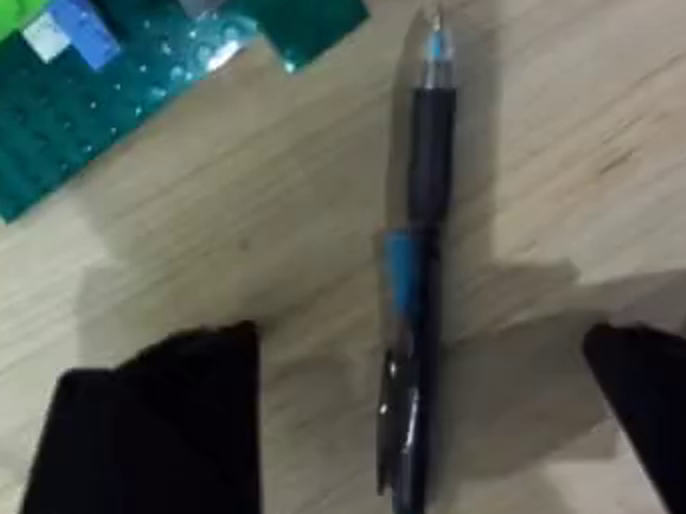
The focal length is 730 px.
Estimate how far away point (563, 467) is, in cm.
22.6
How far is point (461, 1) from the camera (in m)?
0.181
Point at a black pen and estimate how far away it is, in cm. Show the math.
Location: (413, 251)
Edges: (389, 265), (441, 269)
Size in the image = √((441 − 389)² + (269 − 265)²) = 52 px
Physical size ≈ 1.4 cm
Depth = focal length × physical size / size in the image = 730 × 1.4 / 52 = 19.7 cm
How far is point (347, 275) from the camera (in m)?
0.203
